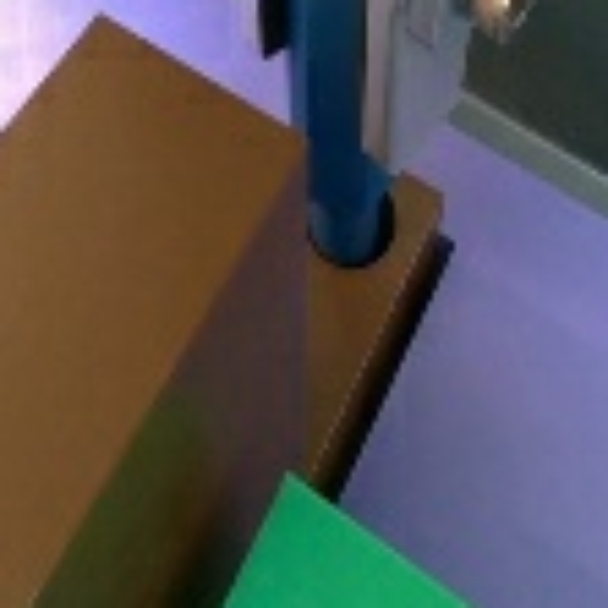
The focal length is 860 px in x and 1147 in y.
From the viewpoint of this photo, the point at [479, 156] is one hundred ninety-eight millimetres away.
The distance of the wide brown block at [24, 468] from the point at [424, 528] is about one hundred two millimetres.
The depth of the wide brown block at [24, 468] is seventy-two millimetres.
